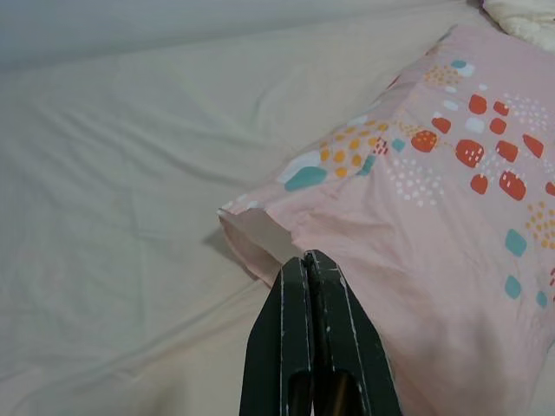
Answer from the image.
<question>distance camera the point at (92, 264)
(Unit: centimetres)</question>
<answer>50.6 cm.</answer>
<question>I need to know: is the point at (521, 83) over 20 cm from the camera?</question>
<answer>Yes.</answer>
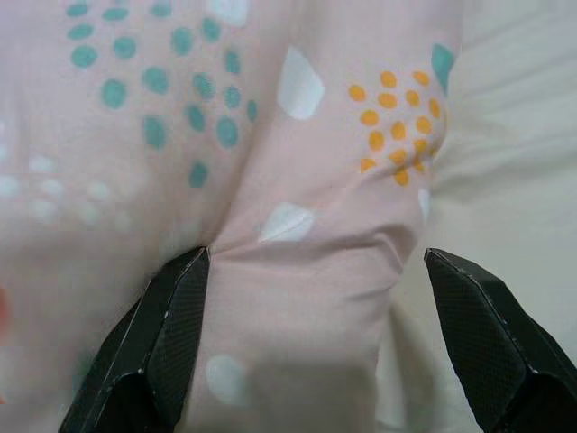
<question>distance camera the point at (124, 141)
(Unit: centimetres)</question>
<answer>8.3 cm.</answer>
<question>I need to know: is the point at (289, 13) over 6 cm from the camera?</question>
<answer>Yes.</answer>
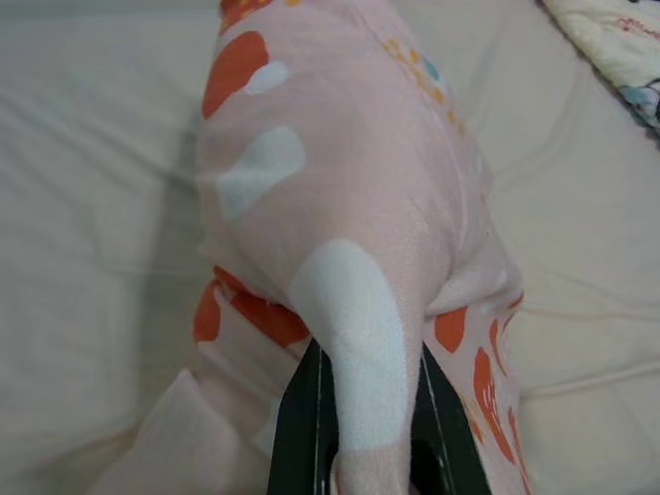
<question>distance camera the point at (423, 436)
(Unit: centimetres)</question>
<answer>6.4 cm.</answer>
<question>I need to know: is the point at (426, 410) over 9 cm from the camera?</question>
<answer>No.</answer>
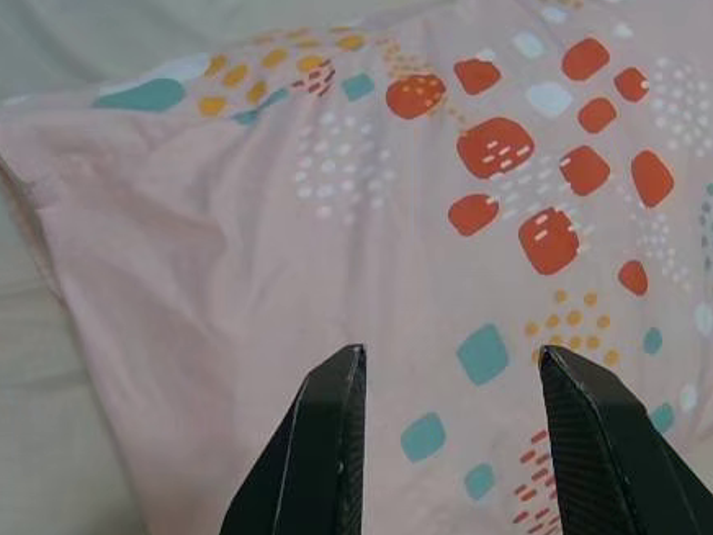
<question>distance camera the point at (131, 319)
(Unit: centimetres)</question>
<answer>33.8 cm.</answer>
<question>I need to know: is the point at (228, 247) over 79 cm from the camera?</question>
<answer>No.</answer>
